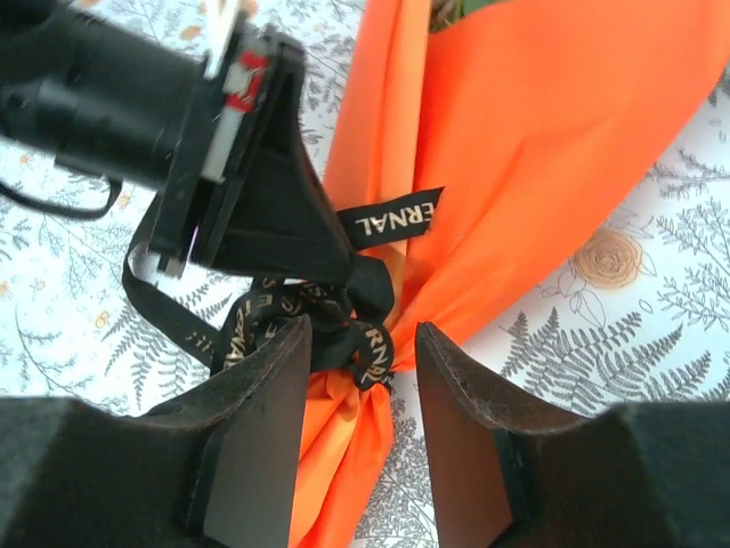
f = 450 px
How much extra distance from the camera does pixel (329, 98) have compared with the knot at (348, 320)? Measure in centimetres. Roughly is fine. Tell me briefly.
15 cm more distance.
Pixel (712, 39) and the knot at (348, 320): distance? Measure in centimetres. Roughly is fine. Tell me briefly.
~25 cm
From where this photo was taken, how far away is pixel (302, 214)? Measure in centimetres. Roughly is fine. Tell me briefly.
The depth is 21 cm.
